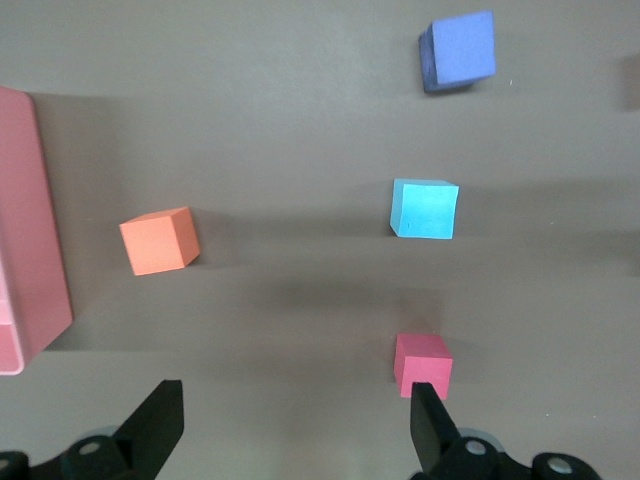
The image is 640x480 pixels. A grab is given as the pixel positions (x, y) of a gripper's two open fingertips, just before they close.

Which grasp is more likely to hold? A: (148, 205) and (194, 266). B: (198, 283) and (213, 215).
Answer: A

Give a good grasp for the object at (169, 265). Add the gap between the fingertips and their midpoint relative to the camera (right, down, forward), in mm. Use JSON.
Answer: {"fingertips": [[153, 205], [172, 271]], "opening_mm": 83, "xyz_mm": [-193, -6, 465]}

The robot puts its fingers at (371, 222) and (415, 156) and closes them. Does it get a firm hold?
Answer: No

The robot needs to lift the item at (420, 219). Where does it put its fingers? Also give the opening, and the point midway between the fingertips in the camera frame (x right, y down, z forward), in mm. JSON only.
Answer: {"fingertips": [[400, 239], [443, 174]], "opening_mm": 89, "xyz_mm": [114, -43, 450]}

